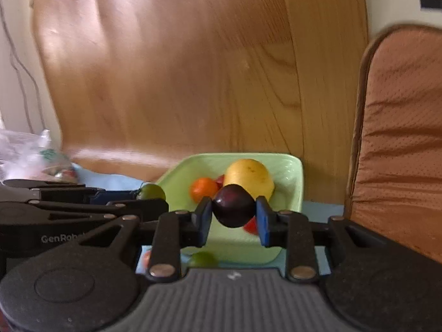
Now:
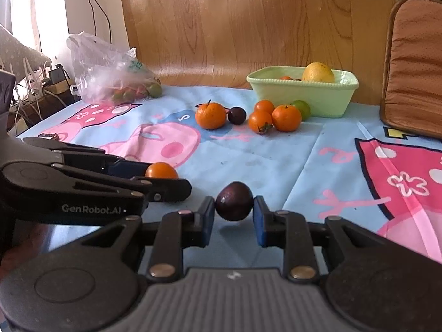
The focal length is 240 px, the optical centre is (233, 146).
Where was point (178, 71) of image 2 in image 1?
[101, 149]
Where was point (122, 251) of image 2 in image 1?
on the gripper
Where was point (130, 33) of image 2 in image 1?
[54, 101]
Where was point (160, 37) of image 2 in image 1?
[78, 108]
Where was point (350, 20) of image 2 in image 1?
[296, 80]
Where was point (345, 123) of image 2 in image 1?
hidden
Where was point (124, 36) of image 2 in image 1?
[50, 104]
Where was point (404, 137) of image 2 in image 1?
hidden
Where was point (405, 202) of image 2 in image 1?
out of view
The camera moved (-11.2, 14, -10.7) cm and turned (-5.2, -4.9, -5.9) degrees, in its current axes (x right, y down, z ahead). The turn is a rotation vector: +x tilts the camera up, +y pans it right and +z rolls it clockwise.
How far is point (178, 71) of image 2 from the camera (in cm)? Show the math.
Match in image 1: (101, 149)
Lens distortion: too large to triangulate
Depth ~ 63.3 cm
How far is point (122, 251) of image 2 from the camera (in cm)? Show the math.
Match in image 1: it moves with the camera, so can't triangulate
Depth ~ 6.2 cm
